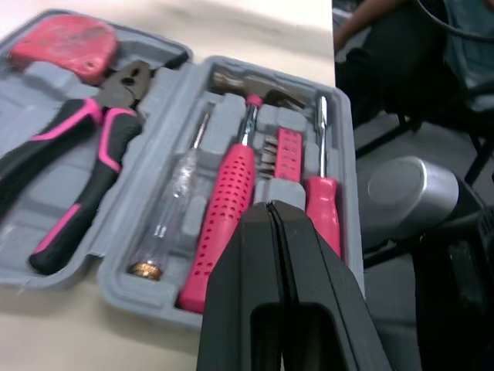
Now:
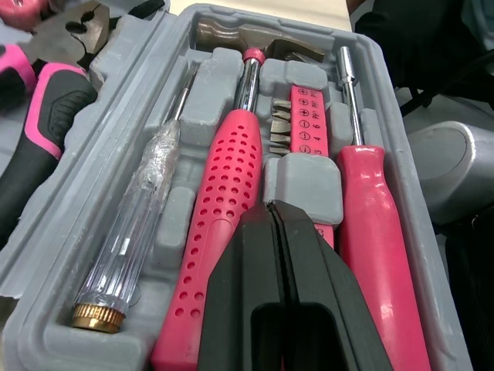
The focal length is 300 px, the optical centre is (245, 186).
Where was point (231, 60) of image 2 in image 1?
[236, 105]
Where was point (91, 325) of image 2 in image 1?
[144, 274]
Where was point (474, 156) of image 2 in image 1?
[425, 187]
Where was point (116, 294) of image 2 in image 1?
[158, 259]
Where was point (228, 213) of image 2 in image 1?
[229, 216]
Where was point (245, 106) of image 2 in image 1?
[245, 142]
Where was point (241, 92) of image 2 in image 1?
[242, 130]
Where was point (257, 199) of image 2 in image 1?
[248, 208]
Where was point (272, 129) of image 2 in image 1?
[263, 159]
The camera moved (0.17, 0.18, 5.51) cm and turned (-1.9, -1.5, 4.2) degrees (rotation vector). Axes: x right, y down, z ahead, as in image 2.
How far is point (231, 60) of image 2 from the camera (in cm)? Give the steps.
Same point in image 1: (236, 105)
Lens distortion: small
Corrected for the turn = (236, 105) rotated by (1.9, 1.5, -4.2) degrees = (237, 95)
Shift in y = 95 - 60 = 35 px
Pixels from centre = 95 - 186 = -91 px
Depth = (focal length * move down - pixels from centre * move ahead) / shift = (300 * 0.18 - (-91) * 5.51) / 35 = (54 - (-501.41)) / 35 = 555.41 / 35 = 15.9 cm
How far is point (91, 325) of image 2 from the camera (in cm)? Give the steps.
Same point in image 1: (144, 274)
Lens distortion: small
Corrected for the turn = (144, 274) rotated by (1.9, 1.5, -4.2) degrees = (160, 269)
Shift in x = 160 - 91 = 69 px
Pixels from centre = 160 - 245 = -85 px
Depth = (focal length * move right - pixels from centre * move ahead) / shift = (300 * 0.17 - (-85) * 5.51) / 69 = (51 - (-468.35)) / 69 = 519.35 / 69 = 7.5 cm
